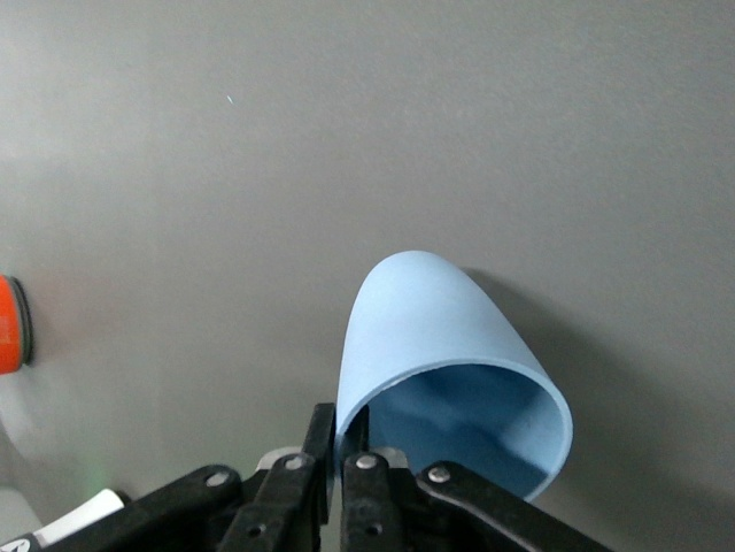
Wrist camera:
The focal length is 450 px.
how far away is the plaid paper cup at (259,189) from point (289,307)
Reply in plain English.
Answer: I can't answer that: there isn't a plaid paper cup in the photo.
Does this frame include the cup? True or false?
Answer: true
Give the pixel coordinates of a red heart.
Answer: I can't spot any red heart.
